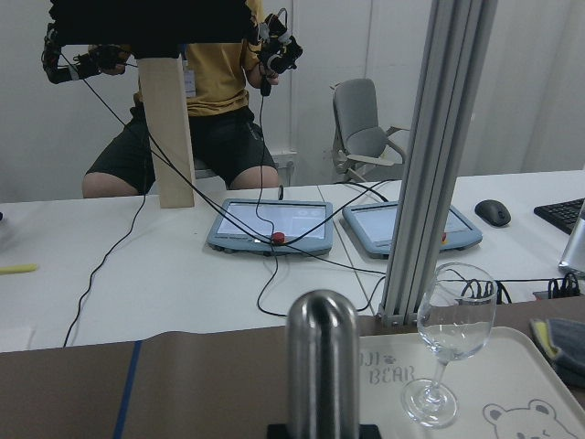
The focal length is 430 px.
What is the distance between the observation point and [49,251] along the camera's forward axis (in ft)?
3.34

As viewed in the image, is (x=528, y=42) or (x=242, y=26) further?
(x=528, y=42)

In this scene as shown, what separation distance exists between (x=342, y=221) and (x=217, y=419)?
0.71 meters

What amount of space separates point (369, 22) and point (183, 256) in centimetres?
191.9

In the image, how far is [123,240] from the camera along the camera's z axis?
1.06 meters

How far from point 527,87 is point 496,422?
2.37 m

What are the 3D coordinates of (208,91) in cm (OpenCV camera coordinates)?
(-31.0, -48.2, 156.5)

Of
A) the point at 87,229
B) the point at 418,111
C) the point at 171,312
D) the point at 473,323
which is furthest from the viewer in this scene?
the point at 87,229

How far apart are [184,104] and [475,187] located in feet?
2.99

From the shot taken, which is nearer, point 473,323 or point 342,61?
point 473,323

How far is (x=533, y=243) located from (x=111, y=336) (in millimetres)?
986

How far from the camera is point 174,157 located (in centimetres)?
114.9

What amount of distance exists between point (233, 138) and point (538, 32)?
1.85m

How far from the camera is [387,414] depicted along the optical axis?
52.6 cm

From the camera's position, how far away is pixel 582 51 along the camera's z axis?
2091 mm

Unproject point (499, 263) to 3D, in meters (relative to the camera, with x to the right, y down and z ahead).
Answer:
(0.478, 0.097, 0.984)

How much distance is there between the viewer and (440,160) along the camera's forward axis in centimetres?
52.3

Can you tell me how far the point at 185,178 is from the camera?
113.8 centimetres

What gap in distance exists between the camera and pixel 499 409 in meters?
0.53

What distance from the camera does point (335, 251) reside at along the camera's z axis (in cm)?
102.5

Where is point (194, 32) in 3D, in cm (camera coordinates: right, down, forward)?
(-23.1, -44.4, 99.6)

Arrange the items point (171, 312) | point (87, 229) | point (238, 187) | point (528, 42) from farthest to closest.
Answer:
point (528, 42), point (238, 187), point (87, 229), point (171, 312)

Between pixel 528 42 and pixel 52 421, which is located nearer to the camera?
pixel 52 421
